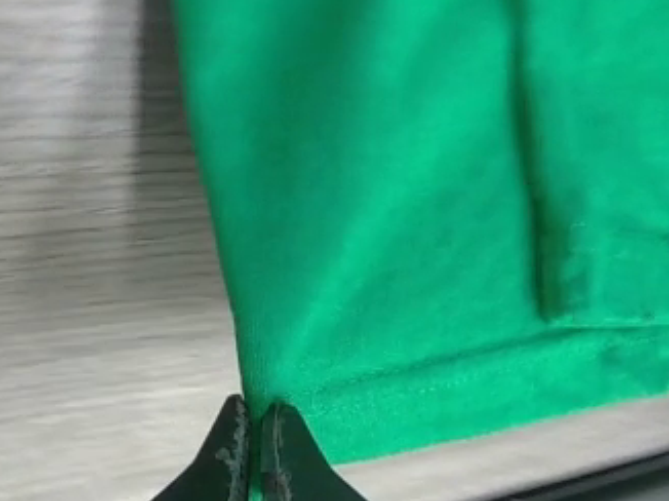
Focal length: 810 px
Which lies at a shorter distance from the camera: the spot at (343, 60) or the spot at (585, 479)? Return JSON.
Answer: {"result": "spot at (343, 60)"}
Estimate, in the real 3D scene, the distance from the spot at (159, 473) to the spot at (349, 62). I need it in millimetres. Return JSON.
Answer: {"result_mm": 111}
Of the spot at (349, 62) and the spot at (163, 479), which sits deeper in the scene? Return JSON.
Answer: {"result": "spot at (163, 479)"}
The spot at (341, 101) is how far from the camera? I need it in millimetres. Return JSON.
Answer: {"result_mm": 170}
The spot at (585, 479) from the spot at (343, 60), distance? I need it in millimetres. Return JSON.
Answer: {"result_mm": 198}
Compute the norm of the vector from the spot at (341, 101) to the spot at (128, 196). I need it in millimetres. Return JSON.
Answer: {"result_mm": 50}
